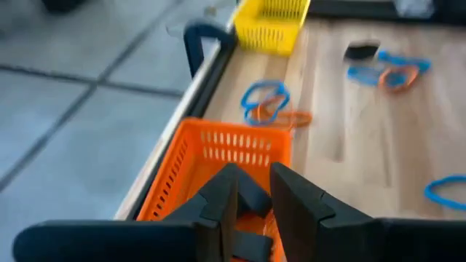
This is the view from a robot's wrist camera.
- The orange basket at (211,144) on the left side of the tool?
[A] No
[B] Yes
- [B] Yes
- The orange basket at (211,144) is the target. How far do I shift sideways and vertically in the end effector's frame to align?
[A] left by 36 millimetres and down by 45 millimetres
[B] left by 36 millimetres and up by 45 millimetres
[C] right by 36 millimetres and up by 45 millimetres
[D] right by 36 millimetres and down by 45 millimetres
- [A] left by 36 millimetres and down by 45 millimetres
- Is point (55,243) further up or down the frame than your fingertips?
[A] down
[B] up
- [A] down
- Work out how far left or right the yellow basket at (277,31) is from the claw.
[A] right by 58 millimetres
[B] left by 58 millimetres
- [A] right by 58 millimetres
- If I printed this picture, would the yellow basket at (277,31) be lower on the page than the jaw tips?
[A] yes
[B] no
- [B] no
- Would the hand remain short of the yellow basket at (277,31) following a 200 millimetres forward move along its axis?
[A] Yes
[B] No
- [A] Yes
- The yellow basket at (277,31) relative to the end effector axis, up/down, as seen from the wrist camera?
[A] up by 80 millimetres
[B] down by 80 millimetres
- [A] up by 80 millimetres
